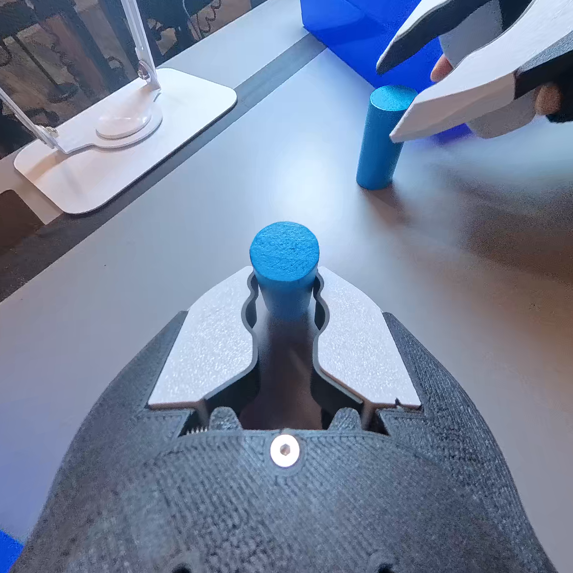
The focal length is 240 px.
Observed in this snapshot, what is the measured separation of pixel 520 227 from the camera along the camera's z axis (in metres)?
0.170

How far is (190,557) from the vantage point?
0.037 metres

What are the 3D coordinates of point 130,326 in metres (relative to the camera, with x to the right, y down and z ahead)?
(-0.110, 0.028, 0.169)

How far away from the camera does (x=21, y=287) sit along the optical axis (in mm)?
194

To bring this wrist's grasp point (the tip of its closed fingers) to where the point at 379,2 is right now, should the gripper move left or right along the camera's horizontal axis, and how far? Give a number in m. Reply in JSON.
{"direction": "right", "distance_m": 0.081}

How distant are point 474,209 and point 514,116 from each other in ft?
0.204

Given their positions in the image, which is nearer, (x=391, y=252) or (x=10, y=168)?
(x=391, y=252)

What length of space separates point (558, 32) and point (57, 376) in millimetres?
311

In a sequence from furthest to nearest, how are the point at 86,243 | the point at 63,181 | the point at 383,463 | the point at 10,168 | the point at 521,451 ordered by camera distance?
the point at 10,168
the point at 63,181
the point at 86,243
the point at 521,451
the point at 383,463

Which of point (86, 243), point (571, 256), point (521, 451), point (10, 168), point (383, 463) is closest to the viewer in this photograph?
point (383, 463)

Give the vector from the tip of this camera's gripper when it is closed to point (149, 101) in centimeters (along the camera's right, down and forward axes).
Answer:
(-16.2, -21.1, 14.1)

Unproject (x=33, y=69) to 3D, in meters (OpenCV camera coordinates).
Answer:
(-2.262, -1.938, 2.152)

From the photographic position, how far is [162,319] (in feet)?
0.556

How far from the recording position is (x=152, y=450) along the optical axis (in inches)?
2.09

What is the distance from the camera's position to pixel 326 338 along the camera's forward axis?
0.270ft

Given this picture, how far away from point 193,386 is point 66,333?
0.555 ft

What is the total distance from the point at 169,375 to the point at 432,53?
0.897 feet

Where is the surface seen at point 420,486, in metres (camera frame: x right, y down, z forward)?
(0.025, 0.037, 0.045)

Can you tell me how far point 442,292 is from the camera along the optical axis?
0.513 ft

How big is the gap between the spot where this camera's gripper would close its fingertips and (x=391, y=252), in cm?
8.3

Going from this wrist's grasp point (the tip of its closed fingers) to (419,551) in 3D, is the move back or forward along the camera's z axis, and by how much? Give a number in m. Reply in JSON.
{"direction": "back", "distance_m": 0.106}

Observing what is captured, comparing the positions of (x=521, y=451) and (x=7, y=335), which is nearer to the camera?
(x=521, y=451)

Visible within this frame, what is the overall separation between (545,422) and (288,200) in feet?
0.689

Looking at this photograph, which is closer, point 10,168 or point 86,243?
point 86,243

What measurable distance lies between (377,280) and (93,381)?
0.198 m

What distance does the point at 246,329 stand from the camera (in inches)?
3.37

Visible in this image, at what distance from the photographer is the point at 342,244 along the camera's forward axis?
0.180 m
